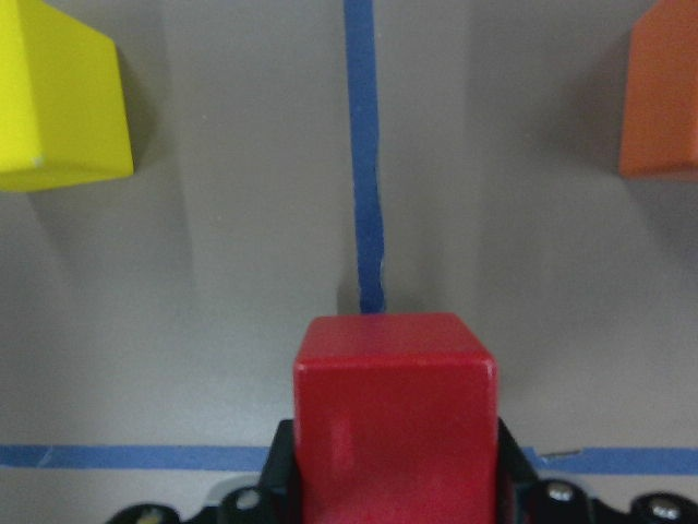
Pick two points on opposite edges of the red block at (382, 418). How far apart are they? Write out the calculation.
Actual span ≈ 5.1 cm
Edge pixels: (295, 418), (497, 418)
Span in pixels = 497 − 295 = 202 px
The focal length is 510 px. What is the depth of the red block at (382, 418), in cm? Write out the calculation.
Distance = focal length × actual span / span in pixels = 510 × 5.1 / 202 = 12.9 cm
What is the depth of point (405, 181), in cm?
17.6
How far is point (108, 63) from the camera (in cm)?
17.5
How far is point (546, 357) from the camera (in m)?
0.17
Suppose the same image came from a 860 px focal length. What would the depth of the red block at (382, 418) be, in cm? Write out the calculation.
Distance = focal length × actual span / span in pixels = 860 × 5.1 / 202 = 21.7 cm
